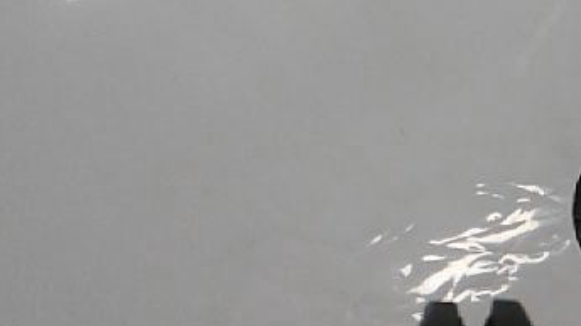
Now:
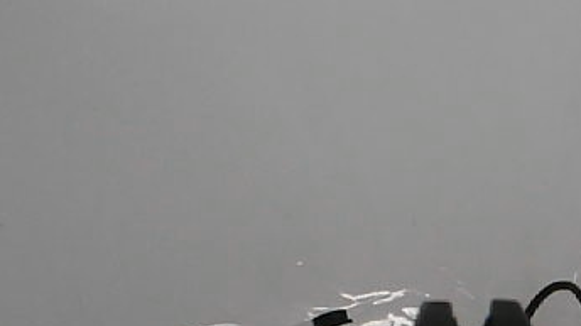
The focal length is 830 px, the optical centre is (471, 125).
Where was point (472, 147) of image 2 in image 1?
[450, 12]
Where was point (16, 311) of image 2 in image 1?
out of view
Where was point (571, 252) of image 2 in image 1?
out of view
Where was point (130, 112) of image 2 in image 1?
[5, 105]
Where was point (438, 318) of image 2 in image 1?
on the gripper
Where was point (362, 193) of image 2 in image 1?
[329, 111]
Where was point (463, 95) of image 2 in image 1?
out of view
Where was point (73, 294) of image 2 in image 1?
out of view
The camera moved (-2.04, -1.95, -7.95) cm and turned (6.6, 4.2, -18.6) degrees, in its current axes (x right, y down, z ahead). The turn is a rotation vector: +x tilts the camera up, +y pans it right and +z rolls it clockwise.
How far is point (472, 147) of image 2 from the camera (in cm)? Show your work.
Same point in image 1: (450, 12)
Lens distortion: small
Corrected for the turn = (450, 12) rotated by (-6.6, -4.2, 18.6) degrees = (412, 96)
Shift in x = 412 - 472 = -60 px
Pixels from centre = 412 - 471 = -59 px
Depth = (focal length * move right - pixels from centre * move ahead) / shift = (830 * (-2.04) - (-59) * (-7.95)) / (-60) = (-1693.2 - 469.05) / (-60) = -2162.25 / (-60) = 36.0 cm
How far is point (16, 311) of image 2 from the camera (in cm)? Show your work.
Same point in image 1: out of view, so can't triangulate
Depth ~ 28.6 cm
